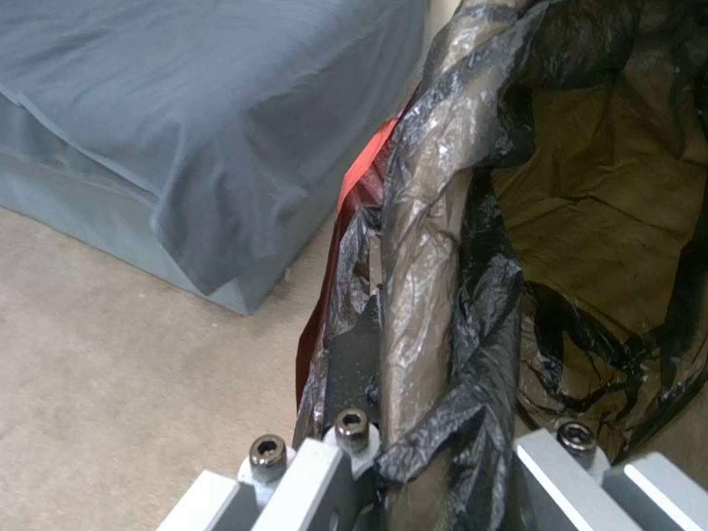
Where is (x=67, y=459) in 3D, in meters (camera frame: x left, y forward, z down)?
(0.367, 0.560, 0.186)

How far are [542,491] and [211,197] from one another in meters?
0.517

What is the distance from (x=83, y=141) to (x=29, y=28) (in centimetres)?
39.5

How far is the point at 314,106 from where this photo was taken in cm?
67.0

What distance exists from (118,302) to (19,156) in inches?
8.68

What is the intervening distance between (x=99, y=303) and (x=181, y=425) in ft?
0.958

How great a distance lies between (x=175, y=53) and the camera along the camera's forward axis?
64.3 centimetres

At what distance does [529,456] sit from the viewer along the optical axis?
8.7 cm

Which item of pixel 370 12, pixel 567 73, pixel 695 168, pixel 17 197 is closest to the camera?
pixel 567 73

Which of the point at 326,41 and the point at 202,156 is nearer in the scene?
the point at 202,156

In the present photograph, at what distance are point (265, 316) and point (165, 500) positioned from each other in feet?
0.779

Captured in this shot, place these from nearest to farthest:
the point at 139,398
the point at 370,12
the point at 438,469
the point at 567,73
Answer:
the point at 438,469 < the point at 567,73 < the point at 139,398 < the point at 370,12

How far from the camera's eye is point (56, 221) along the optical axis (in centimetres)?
88.0

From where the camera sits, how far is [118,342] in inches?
26.71

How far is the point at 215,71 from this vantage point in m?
0.582

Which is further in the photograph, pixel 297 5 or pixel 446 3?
pixel 446 3

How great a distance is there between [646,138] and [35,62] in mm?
830

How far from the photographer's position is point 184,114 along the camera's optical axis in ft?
1.741

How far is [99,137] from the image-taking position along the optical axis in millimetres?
581

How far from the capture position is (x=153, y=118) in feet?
1.775

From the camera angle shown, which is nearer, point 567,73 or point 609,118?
point 567,73

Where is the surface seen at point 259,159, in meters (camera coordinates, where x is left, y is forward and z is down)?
(0.121, 0.580, -0.102)

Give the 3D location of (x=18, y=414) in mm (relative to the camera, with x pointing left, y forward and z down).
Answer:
(472, 619, 158)
